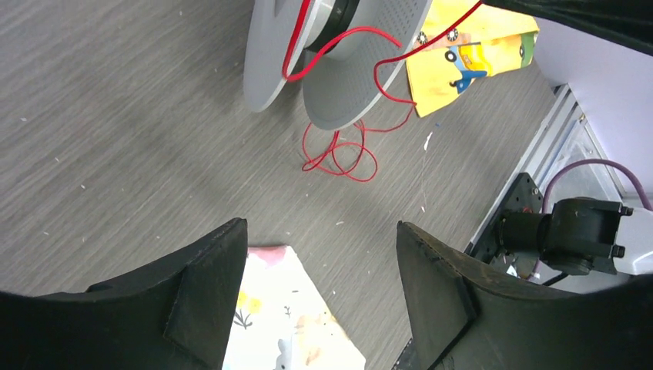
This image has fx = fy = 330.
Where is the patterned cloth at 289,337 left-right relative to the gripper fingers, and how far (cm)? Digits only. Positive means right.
-3.1

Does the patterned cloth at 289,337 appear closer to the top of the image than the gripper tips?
no

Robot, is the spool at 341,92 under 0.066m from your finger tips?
no

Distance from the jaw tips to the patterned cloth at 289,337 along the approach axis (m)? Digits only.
0.006

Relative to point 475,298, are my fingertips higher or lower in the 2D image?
higher

